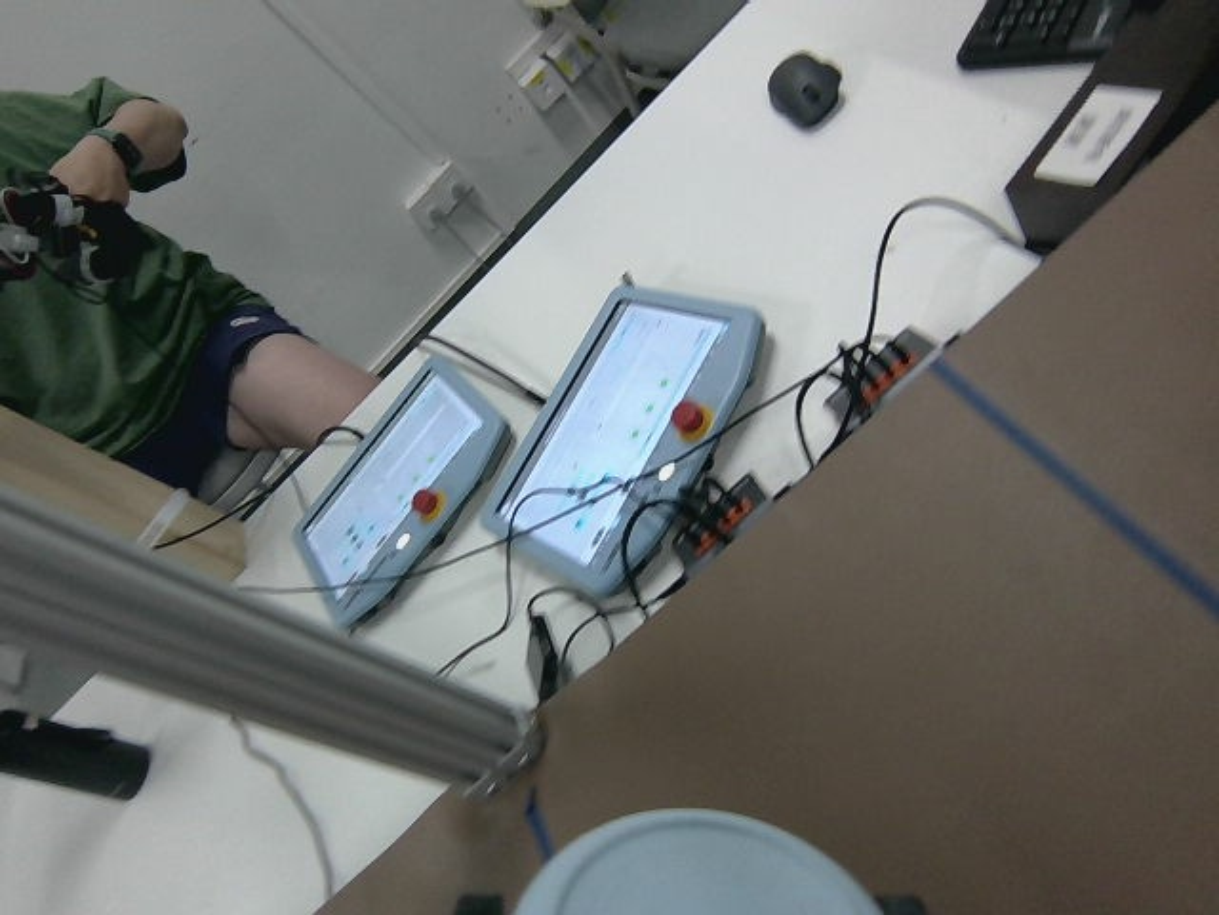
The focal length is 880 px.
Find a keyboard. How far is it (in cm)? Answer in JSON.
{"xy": [1018, 33], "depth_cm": 79.7}
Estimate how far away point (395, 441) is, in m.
1.081
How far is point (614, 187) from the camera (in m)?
1.102
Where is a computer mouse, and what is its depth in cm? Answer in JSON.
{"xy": [802, 84], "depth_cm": 92.6}
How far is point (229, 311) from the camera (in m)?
1.417
